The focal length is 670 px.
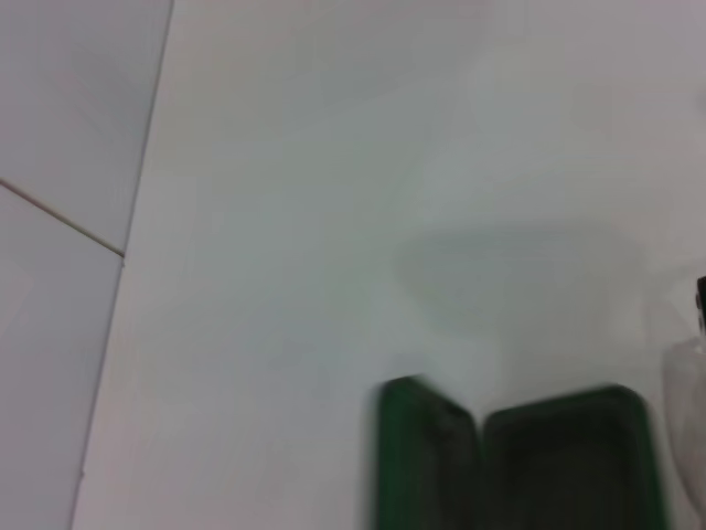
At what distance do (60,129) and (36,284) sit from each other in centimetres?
9.8

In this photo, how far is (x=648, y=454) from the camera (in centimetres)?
24.9

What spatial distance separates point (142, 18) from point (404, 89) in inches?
9.03

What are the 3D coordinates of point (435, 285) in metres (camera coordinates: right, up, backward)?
(0.043, -0.008, -0.323)

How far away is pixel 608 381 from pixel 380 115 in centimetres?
19.8

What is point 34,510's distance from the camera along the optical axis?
34.2 cm

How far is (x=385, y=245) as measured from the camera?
34.7 cm

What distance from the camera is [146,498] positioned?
1.144 ft

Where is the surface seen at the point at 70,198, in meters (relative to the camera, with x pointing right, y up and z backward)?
(-0.163, 0.042, -0.402)

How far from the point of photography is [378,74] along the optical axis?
15.83 inches

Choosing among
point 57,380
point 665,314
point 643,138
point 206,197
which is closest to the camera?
point 665,314

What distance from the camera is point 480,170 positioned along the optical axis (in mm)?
339

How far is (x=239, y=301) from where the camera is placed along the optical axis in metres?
0.377

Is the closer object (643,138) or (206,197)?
(643,138)

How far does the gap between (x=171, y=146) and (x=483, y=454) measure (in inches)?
11.96

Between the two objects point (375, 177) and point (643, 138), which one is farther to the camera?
point (375, 177)

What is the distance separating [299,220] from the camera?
38.2 centimetres

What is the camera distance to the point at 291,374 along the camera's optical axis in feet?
1.116

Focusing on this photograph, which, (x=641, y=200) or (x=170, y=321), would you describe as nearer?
(x=641, y=200)

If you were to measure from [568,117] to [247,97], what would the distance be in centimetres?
21.6

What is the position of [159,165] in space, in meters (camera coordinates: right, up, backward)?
(-0.127, 0.071, -0.462)

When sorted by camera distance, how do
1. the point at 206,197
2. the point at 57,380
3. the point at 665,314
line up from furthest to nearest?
1. the point at 206,197
2. the point at 57,380
3. the point at 665,314

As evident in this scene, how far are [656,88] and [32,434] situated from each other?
349 mm
